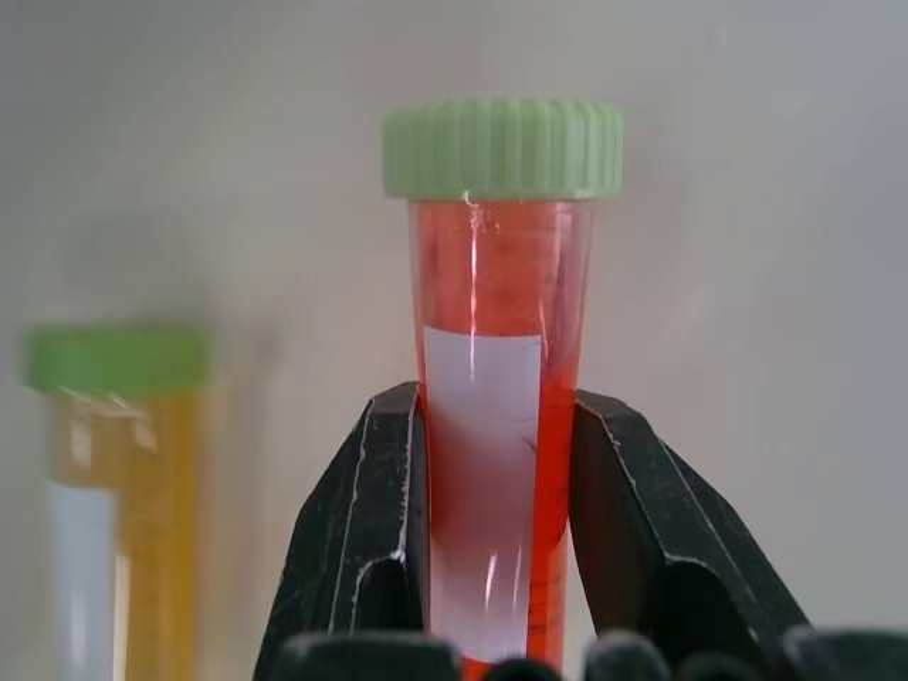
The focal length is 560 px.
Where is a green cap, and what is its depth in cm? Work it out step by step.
Location: (484, 149)
Endpoints: (502, 100), (502, 199)
Span in the image = 199 - 100 = 99 px
Physical span ≈ 1.2 cm
Distance = focal length × physical span / span in the image = 560 × 1.2 / 99 = 6.8 cm
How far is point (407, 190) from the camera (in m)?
0.076
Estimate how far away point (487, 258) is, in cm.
7.5
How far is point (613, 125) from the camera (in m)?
0.080
